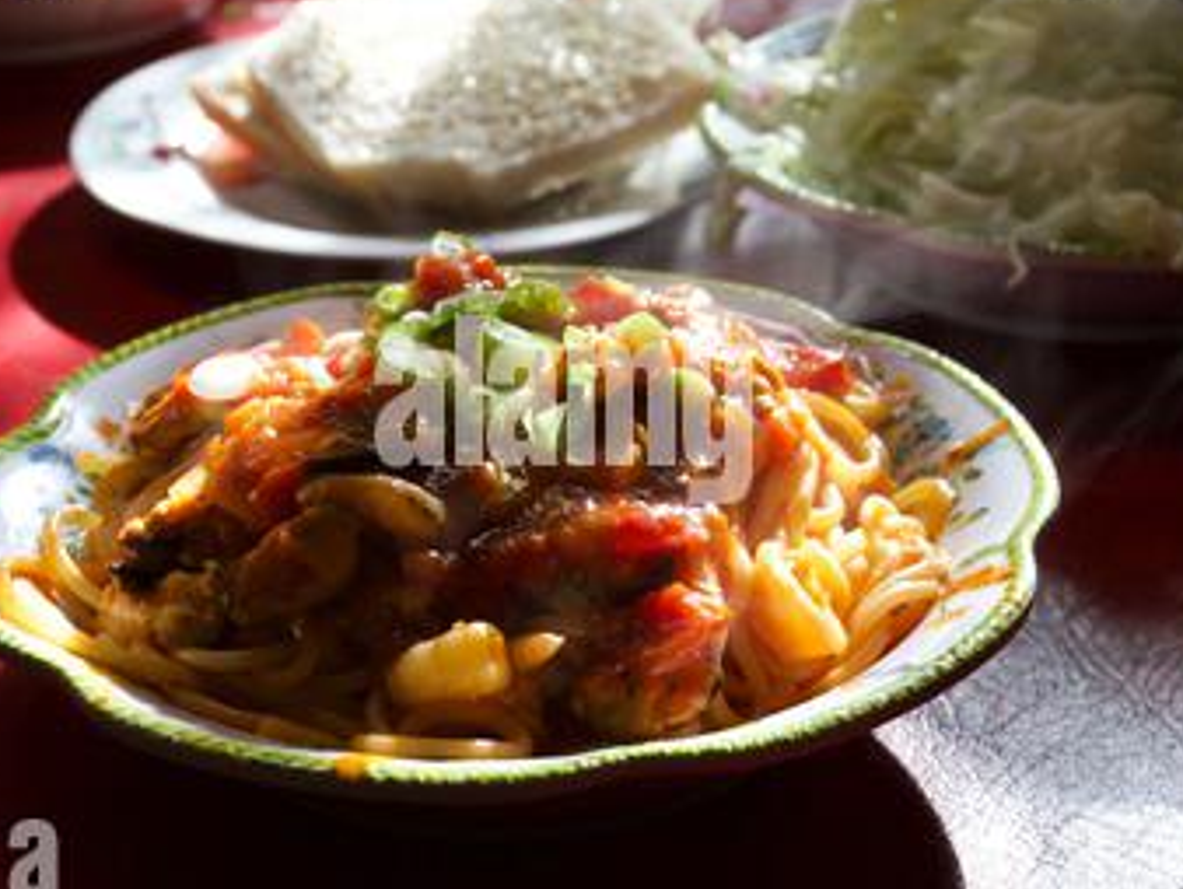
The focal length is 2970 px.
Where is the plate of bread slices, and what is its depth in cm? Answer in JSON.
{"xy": [421, 113], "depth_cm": 90.9}
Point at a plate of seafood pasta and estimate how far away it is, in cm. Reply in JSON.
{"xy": [502, 530], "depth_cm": 59.7}
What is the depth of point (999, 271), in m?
0.77
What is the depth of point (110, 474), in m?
0.66
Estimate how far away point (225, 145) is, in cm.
92.2
